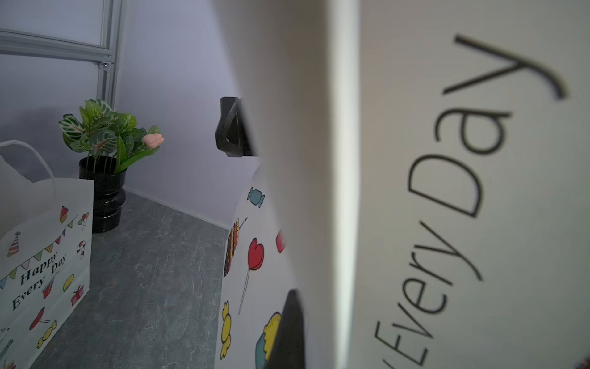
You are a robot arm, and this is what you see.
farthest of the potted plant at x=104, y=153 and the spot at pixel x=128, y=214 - the spot at pixel x=128, y=214
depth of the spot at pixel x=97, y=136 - 50.6 cm
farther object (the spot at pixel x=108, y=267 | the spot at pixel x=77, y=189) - the spot at pixel x=108, y=267
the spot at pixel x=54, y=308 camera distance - 37.0 cm
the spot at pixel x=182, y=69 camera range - 64.9 cm
